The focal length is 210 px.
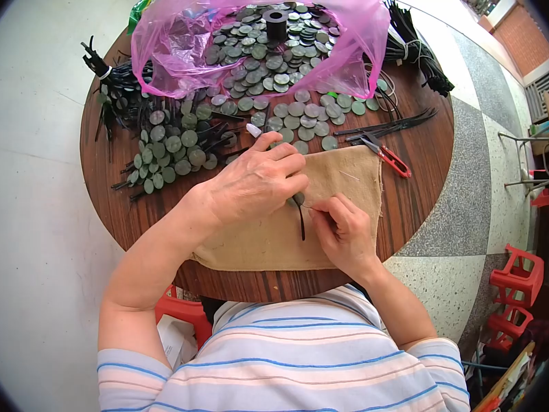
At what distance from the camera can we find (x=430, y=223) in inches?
37.13

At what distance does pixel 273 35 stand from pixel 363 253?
392 mm

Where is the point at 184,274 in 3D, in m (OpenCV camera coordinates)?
(-0.152, 0.116, 0.321)

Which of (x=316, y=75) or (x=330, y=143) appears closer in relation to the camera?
(x=316, y=75)

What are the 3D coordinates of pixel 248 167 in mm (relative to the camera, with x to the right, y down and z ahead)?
(-29, -42, 230)

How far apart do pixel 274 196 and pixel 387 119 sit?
0.811 ft

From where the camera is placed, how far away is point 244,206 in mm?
227

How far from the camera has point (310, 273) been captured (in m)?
0.309

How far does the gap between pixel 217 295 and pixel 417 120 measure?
1.524ft

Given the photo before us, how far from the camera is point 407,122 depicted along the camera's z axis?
0.964 feet

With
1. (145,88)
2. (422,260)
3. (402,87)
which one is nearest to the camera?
(145,88)

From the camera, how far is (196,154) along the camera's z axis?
0.948ft

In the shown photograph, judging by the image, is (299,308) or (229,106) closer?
(299,308)

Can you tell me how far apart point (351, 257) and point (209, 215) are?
173mm

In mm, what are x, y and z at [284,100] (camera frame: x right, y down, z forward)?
(18, -171, 312)

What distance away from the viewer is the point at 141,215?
328 mm

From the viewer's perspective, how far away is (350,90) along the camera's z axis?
257mm

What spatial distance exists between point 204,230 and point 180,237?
1.14 inches

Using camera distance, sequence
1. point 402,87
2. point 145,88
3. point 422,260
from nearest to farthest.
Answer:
point 145,88
point 402,87
point 422,260

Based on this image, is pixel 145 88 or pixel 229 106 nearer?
pixel 145 88

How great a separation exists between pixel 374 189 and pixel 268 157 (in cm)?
17.4

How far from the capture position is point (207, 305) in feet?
1.364

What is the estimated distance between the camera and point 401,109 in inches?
11.76
